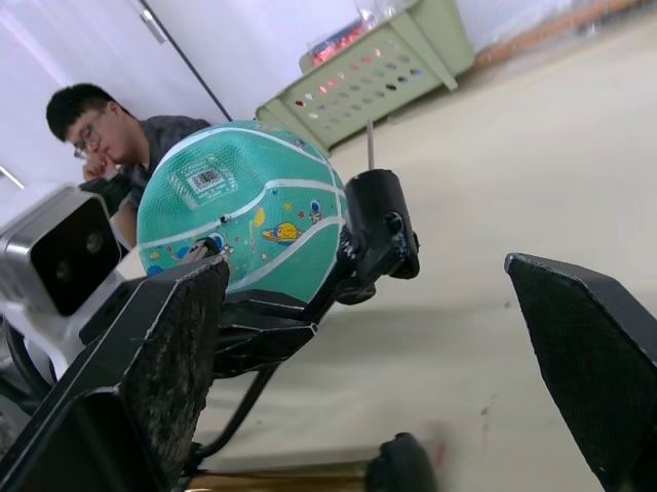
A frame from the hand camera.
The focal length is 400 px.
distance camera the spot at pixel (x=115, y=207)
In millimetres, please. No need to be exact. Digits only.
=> 199
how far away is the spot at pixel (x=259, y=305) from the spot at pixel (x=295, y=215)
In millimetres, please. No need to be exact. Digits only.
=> 91
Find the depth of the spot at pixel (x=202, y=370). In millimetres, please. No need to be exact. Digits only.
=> 80
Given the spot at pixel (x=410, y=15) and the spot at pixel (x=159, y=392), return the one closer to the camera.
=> spot at pixel (x=159, y=392)
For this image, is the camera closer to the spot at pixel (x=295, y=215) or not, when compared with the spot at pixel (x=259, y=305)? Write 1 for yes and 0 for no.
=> 0
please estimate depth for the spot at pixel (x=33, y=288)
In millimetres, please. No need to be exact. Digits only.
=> 149
